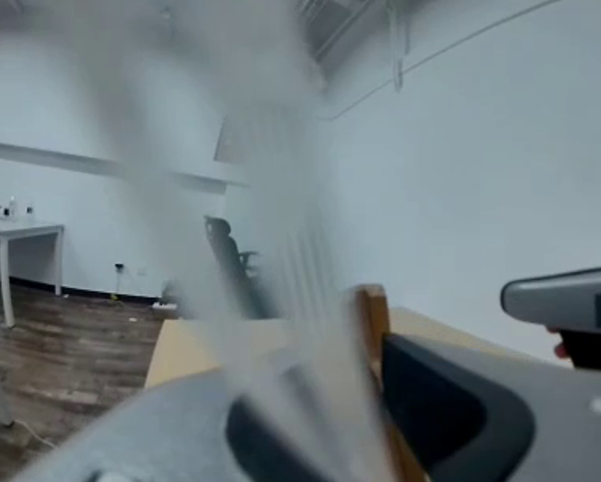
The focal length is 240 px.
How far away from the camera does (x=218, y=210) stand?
2.778m

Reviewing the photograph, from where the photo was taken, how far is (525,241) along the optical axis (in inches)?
22.62

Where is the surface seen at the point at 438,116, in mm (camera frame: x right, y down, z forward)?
(649, -611, 946)

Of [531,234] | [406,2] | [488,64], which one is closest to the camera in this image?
[531,234]

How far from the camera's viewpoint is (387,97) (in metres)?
1.337

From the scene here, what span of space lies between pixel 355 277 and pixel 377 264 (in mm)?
253

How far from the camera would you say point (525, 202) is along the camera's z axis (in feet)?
1.882

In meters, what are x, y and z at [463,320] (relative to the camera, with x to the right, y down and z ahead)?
(0.619, 0.332, 0.785)

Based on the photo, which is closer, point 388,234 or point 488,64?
point 488,64

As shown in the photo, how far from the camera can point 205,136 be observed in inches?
100.30

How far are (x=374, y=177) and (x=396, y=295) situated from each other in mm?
739

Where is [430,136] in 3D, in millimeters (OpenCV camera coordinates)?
(624, -523, 997)

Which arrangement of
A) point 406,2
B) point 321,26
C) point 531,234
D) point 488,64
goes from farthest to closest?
point 321,26, point 406,2, point 488,64, point 531,234

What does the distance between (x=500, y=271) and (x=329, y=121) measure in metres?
1.964

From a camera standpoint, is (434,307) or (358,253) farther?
(358,253)

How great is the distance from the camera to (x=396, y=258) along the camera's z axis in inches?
46.62

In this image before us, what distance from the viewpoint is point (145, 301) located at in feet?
8.902

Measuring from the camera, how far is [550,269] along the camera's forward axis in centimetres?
48.8

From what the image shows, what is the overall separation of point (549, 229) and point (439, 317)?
0.573 meters

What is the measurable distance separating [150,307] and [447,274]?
271.1 centimetres

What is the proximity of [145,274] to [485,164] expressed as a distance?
127.68 inches

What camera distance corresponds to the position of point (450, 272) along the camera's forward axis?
34.04 inches

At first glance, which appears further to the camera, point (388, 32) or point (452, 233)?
point (388, 32)
